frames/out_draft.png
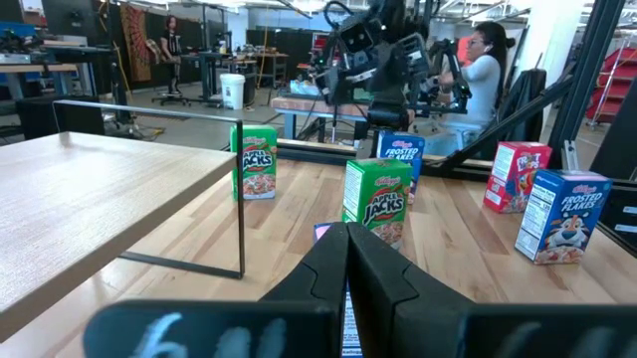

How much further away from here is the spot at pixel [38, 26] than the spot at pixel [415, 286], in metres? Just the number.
3.44
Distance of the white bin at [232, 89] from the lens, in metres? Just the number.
4.86
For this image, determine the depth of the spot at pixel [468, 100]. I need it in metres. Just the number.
1.90
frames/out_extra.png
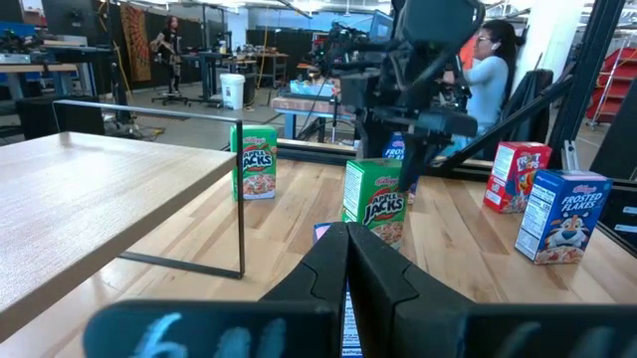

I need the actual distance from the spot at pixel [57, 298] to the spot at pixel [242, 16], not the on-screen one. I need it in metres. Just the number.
5.04
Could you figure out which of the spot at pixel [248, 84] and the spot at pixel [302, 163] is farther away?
spot at pixel [248, 84]
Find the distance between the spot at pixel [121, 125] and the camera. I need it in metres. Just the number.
4.30
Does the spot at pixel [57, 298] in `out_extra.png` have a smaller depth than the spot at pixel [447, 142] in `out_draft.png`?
yes
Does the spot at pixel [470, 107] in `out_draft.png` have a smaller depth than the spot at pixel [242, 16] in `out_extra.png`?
yes
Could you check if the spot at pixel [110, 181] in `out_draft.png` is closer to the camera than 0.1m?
no
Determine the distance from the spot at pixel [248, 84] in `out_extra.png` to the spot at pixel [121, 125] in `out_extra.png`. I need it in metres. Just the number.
1.84
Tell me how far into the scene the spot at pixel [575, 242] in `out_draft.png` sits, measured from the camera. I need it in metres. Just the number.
0.42
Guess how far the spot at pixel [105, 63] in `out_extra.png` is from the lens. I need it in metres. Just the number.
3.96
